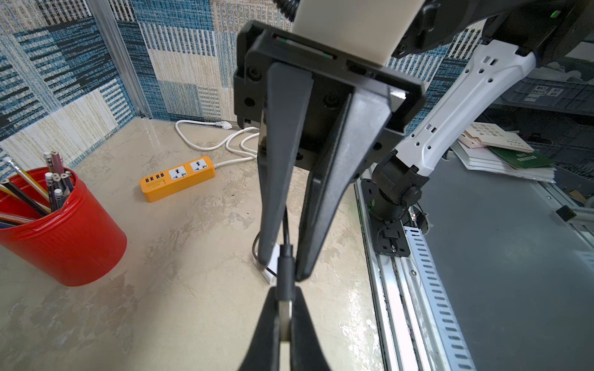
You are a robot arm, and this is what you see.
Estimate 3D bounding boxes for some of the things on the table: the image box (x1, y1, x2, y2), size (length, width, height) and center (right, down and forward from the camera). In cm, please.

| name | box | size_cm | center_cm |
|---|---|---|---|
| orange power strip | [140, 156, 216, 203] | [15.4, 5.1, 3.1] | [-27.3, -1.1, 48.0] |

